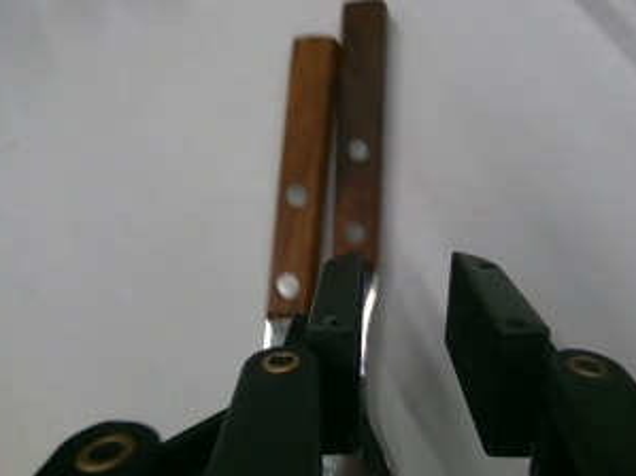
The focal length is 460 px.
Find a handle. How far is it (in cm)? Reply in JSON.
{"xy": [315, 49], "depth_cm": 15.1}
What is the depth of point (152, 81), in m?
0.167
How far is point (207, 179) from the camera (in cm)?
15.2
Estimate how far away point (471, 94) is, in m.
0.152
